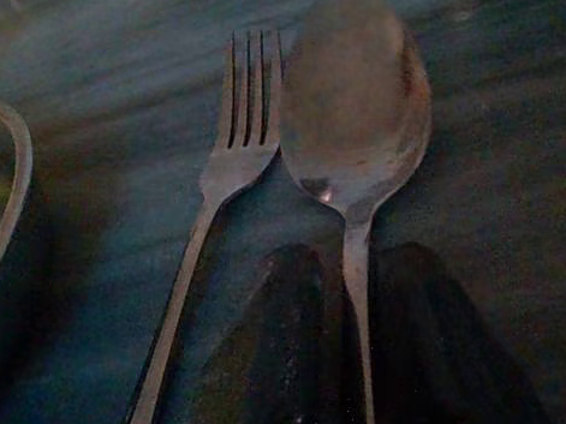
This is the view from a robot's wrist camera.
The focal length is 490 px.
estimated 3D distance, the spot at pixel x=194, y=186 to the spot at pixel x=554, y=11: 0.105 m.
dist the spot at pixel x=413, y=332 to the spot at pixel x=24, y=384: 0.094 m.
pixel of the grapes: Not visible.
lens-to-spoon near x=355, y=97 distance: 0.122 m.
